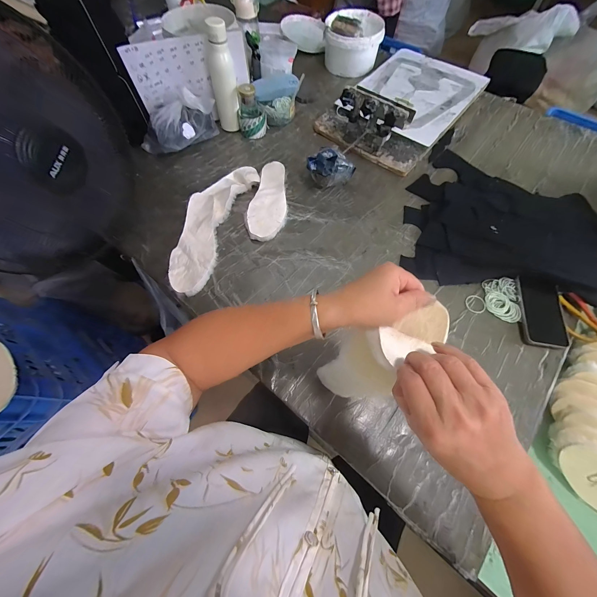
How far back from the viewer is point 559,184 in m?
0.704

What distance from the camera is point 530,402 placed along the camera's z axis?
17.98 inches

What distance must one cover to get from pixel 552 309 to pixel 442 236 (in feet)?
0.859

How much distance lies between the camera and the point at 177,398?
258mm

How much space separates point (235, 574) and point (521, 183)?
0.996 metres

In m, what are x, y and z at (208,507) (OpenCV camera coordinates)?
(-0.077, 0.179, 0.218)

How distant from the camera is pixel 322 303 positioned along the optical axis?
271 millimetres

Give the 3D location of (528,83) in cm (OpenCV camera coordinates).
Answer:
(119.8, -112.1, 132.5)

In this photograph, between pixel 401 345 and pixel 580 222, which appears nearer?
pixel 401 345

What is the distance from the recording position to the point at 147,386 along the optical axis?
244 mm

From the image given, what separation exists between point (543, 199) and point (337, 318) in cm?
70.2

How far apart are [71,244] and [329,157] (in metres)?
0.670

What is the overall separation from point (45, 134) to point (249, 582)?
0.625 metres

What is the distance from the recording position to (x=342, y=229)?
64.8cm

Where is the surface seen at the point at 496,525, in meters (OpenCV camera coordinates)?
(0.159, 0.183, 0.205)

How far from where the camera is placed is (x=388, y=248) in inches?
24.42

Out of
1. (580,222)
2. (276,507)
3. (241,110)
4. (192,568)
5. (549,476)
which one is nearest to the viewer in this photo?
(192,568)

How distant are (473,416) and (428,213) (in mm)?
600

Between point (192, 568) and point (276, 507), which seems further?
point (276, 507)

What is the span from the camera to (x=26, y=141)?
0.384 metres

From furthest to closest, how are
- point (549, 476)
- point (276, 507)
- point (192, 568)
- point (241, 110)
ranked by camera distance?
point (241, 110) > point (549, 476) > point (276, 507) > point (192, 568)

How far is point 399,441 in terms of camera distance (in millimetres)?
433

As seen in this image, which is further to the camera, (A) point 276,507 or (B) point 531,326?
(B) point 531,326
